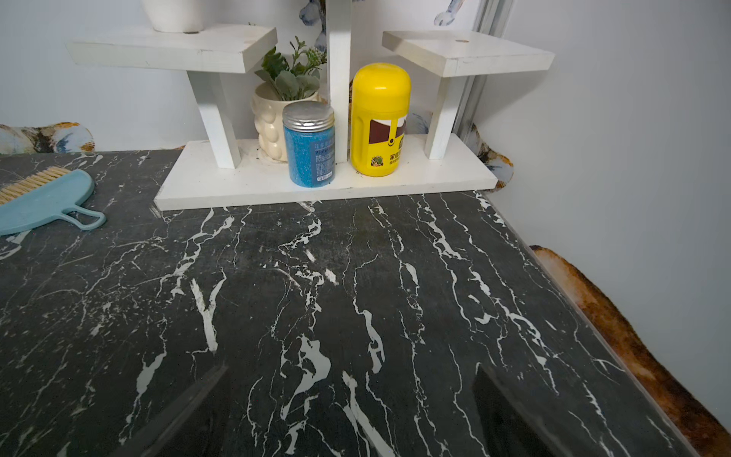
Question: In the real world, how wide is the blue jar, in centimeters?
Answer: About 5.8cm.

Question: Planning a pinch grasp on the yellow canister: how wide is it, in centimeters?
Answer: About 6.7cm.

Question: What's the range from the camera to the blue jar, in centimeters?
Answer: About 29.2cm.

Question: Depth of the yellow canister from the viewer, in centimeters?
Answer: About 29.5cm.

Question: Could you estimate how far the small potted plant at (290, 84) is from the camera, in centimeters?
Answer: About 33.0cm.

